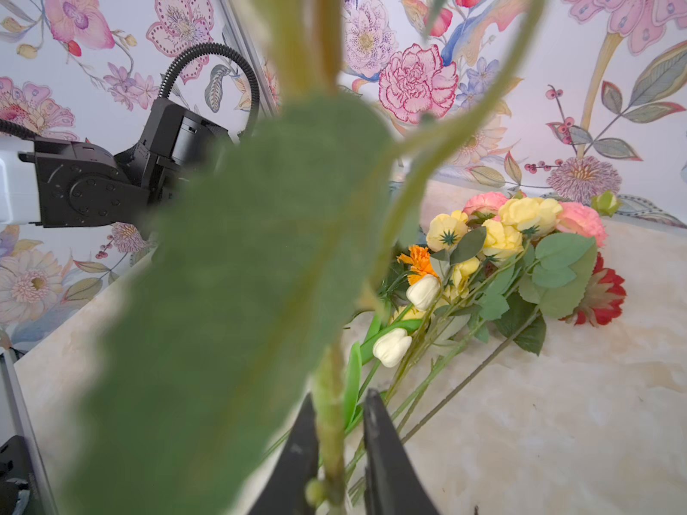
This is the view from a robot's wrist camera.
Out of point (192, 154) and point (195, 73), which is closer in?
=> point (192, 154)
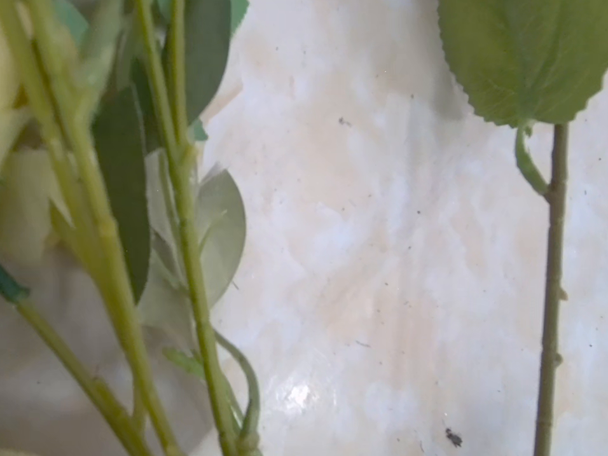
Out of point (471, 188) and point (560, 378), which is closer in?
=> point (471, 188)
